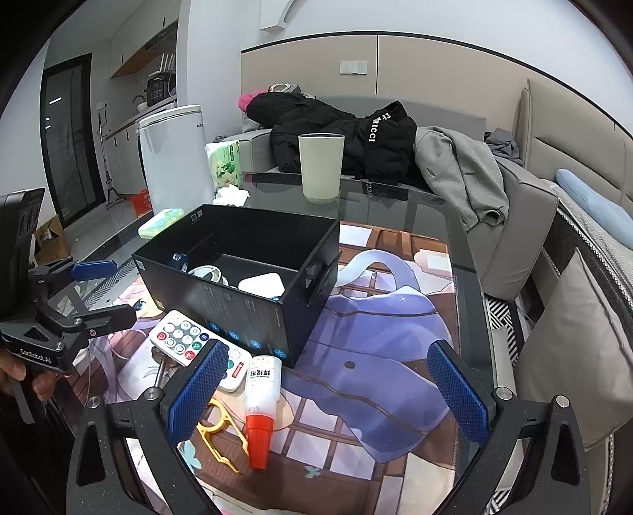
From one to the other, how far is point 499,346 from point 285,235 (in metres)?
0.640

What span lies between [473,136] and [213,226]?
4.466ft

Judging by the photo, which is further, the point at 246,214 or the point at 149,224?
the point at 149,224

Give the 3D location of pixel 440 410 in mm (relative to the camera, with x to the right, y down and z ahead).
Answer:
(85, 102, 149)

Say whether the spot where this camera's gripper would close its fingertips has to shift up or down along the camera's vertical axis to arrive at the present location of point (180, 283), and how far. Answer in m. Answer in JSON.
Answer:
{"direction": "up", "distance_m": 0.030}

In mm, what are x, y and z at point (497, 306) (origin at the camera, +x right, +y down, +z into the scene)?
(696, 131, 815)

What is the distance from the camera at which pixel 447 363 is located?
0.290 feet

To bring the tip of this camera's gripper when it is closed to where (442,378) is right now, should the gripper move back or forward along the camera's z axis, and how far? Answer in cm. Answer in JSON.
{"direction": "back", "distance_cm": 3.7}

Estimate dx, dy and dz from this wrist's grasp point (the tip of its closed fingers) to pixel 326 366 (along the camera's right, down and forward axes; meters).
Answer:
(-0.002, 0.036, 0.055)

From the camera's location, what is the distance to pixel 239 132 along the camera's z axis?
153.2 cm

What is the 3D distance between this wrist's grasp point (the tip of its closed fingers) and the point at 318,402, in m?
0.064

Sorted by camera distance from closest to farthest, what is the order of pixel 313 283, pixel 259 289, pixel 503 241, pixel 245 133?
pixel 313 283
pixel 259 289
pixel 503 241
pixel 245 133

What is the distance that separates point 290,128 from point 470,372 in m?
1.106

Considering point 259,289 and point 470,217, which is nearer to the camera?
point 259,289

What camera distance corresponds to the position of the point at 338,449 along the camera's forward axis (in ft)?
0.430

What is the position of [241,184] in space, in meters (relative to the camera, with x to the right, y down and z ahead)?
(-0.215, -0.226, 0.549)

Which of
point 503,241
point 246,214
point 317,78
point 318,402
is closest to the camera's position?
point 318,402

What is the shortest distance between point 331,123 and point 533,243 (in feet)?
3.401

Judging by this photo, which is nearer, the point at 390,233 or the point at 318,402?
the point at 318,402

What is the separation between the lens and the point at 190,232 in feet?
0.831

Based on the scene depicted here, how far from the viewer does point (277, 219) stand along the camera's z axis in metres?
0.244

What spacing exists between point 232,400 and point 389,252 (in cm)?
25.6

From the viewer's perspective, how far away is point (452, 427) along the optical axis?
136mm

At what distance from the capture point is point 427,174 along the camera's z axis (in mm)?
738

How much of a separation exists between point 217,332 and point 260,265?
0.374 feet

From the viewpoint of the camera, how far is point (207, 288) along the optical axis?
0.155 meters

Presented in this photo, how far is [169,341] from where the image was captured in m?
0.157
